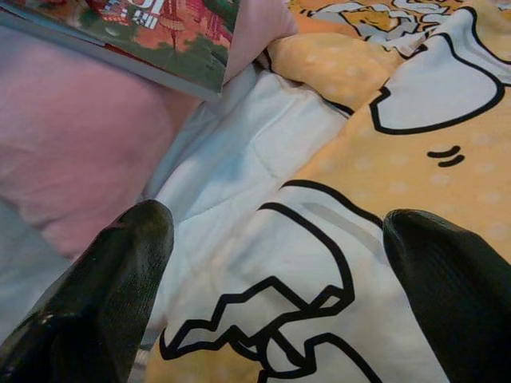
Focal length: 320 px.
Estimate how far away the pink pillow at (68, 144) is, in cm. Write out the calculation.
Physical span ≈ 10.3 cm
Edge pixels: (37, 228), (100, 62)
Span in the image = √((100 − 37)² + (228 − 62)²) = 178 px
Depth = focal length × physical span / span in the image = 320 × 10.3 / 178 = 18.5 cm
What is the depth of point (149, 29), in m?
0.209
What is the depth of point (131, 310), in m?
0.071
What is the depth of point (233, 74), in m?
0.330
